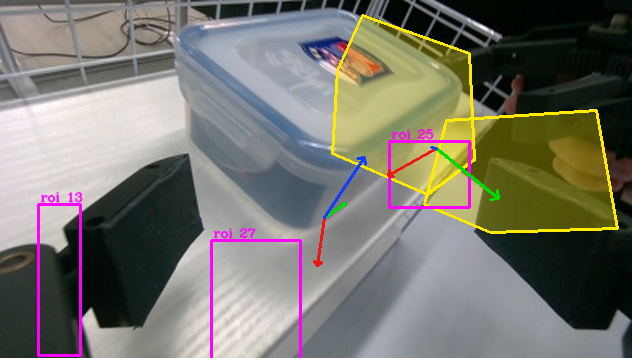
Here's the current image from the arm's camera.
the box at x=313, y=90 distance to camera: 12.8 centimeters.
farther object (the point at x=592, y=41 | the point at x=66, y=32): The point at x=66, y=32.
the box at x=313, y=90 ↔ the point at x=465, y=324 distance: 35.4 centimeters.
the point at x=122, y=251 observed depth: 6.5 centimeters.
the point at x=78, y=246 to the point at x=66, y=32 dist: 192.8 centimeters.
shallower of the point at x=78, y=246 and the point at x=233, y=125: The point at x=78, y=246.
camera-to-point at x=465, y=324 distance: 36.5 centimeters.
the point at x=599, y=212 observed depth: 6.7 centimeters.
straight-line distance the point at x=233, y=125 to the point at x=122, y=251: 7.0 centimeters.
